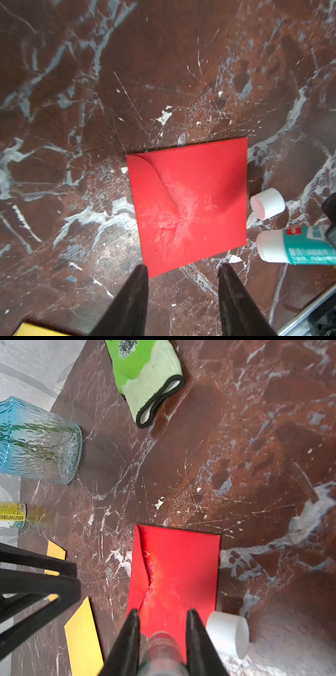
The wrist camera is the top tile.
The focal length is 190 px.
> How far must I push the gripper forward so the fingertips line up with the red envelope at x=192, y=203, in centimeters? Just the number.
7.8
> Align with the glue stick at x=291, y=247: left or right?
right
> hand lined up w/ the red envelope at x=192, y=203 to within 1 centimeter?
no
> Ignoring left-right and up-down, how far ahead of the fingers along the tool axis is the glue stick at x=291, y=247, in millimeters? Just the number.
30
